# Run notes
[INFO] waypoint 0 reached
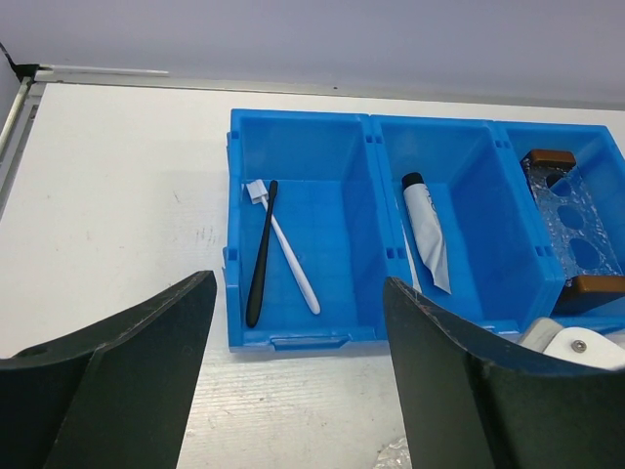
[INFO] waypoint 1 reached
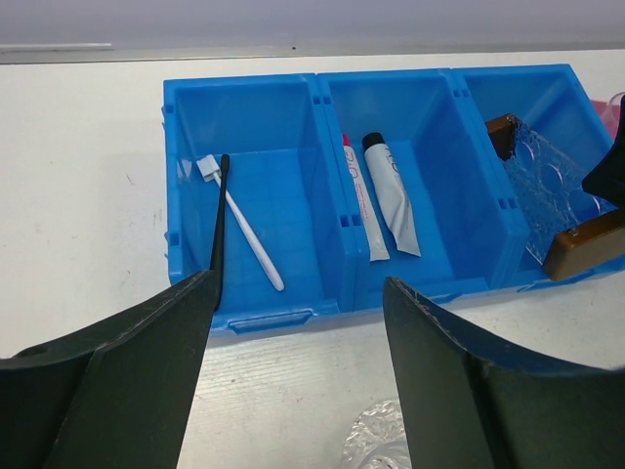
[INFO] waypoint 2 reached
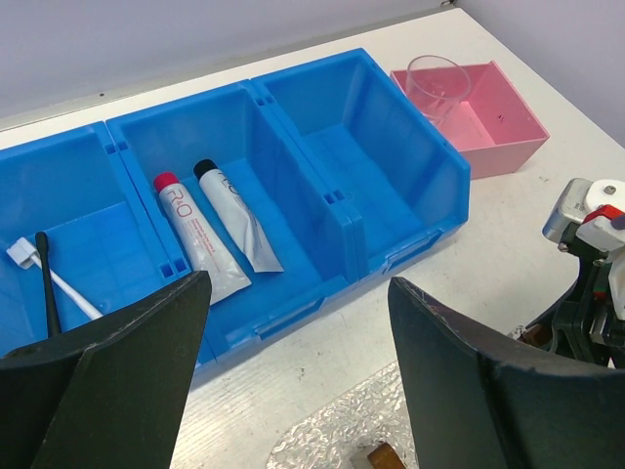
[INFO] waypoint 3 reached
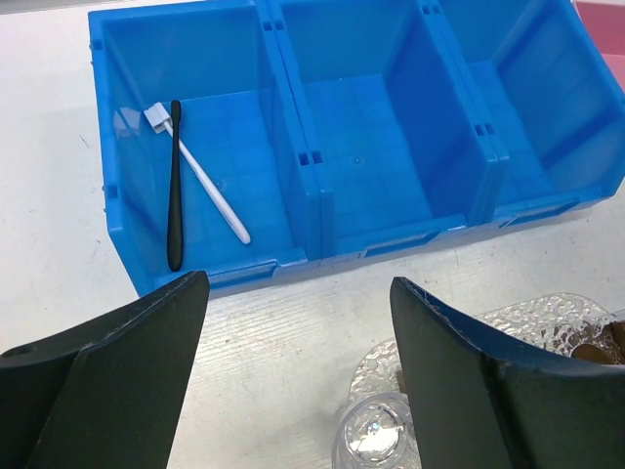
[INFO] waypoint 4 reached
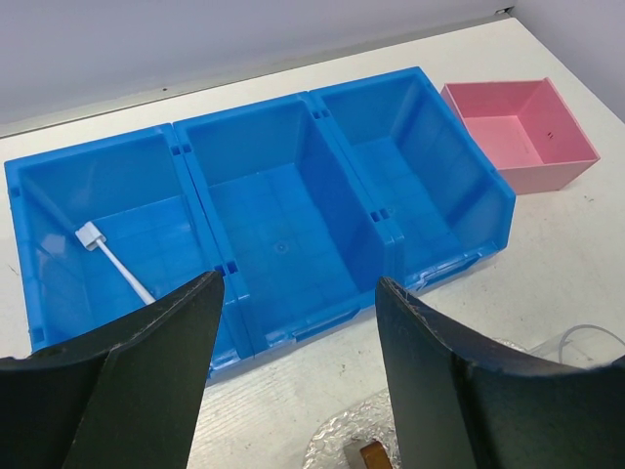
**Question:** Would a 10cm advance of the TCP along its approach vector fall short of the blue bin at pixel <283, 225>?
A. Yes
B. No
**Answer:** A

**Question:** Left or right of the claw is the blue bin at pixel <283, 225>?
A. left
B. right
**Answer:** A

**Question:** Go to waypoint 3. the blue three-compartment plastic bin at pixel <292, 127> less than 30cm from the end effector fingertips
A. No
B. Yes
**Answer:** B

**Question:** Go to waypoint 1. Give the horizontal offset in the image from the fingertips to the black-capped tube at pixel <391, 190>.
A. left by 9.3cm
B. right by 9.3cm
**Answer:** B

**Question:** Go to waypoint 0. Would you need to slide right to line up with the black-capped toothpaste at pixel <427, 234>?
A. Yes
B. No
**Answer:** A

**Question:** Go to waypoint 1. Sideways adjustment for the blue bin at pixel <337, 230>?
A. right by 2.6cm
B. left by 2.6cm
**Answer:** A

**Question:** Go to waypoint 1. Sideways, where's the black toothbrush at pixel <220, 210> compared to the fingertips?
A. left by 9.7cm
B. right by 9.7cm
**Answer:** A

